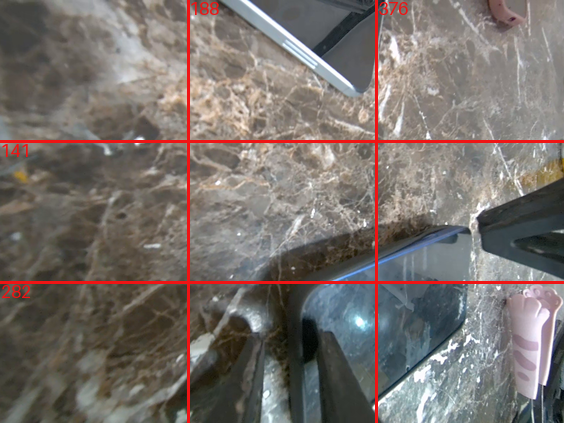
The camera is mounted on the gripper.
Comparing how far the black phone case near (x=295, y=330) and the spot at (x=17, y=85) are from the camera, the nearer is the spot at (x=17, y=85).
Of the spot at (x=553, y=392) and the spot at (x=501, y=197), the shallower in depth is the spot at (x=501, y=197).
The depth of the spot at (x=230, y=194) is 9.4 cm.
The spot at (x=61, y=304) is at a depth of 7.0 cm.
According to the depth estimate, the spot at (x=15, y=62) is 6.6 cm from the camera.
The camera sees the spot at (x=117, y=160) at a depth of 7.6 cm.
